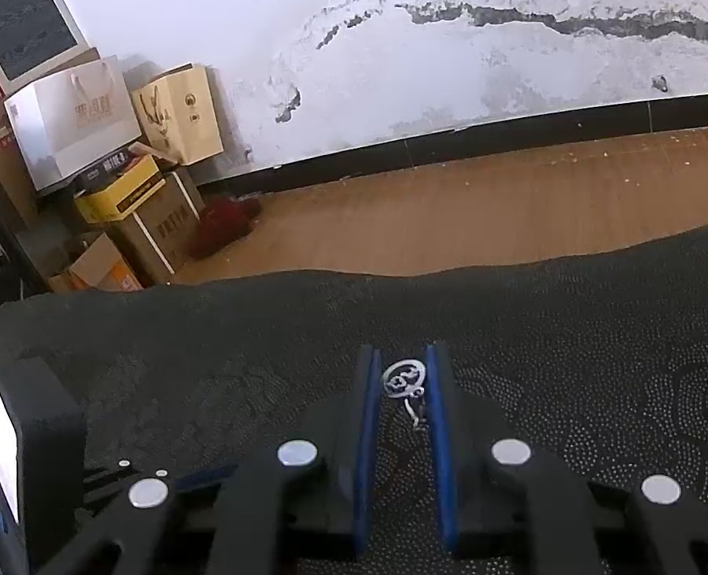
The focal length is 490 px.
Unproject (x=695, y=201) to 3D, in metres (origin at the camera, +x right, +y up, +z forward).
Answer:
(0.803, 0.189, 0.922)

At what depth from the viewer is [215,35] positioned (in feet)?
4.83

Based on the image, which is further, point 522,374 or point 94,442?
point 94,442

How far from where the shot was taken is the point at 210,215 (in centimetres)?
164.5

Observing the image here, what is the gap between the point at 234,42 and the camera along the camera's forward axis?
1.47 m

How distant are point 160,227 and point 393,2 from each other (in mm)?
1054

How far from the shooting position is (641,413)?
216 mm

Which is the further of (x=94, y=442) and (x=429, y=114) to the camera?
(x=429, y=114)

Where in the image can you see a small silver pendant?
[404,378]

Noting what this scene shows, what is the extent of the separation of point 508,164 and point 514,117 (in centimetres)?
15.3

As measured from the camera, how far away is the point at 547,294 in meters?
0.31

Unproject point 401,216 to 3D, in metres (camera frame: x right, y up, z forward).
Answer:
(0.134, 0.200, 1.357)

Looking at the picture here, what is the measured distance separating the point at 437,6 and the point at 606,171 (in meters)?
0.67

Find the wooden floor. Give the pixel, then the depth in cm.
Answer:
(560,200), 113.5 cm

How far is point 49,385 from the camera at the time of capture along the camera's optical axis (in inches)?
6.81

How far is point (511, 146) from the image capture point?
1.40m

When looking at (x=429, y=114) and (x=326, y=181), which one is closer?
(x=429, y=114)

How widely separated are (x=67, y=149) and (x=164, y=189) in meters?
0.38

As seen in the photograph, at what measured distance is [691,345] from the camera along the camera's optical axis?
0.753ft
